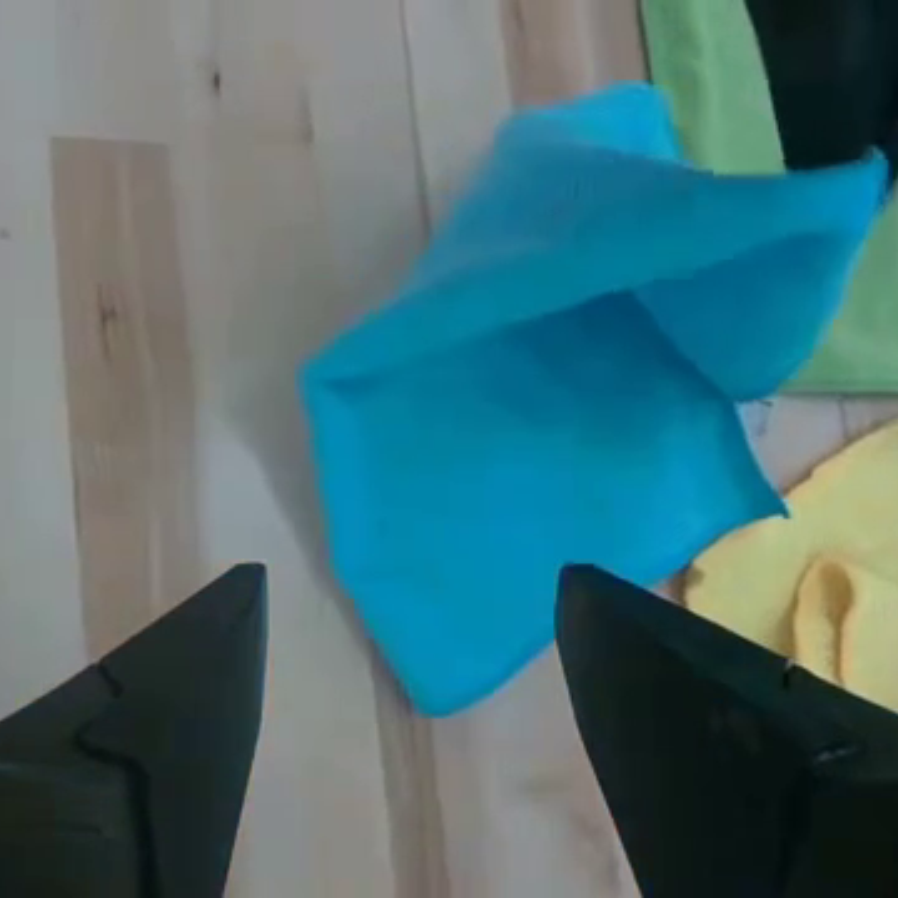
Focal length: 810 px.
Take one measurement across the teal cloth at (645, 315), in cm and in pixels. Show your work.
Physical span ≈ 16.9 cm
Opposite edges: (326, 513), (884, 168)
Span in the image = √((884 - 326)² + (513 - 168)²) = 656 px
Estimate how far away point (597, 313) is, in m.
0.31
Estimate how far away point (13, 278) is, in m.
0.24
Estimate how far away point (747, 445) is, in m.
0.33
